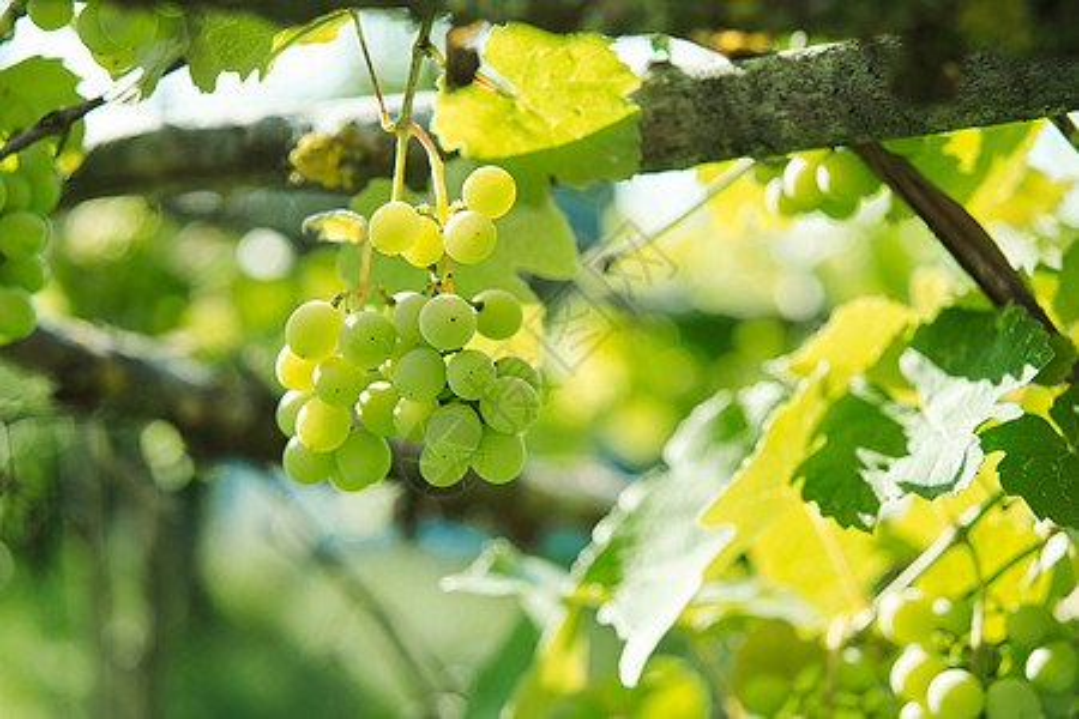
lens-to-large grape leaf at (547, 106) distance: 52.4 cm
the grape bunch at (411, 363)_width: 7.3 cm
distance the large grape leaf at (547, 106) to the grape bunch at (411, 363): 11.0 cm
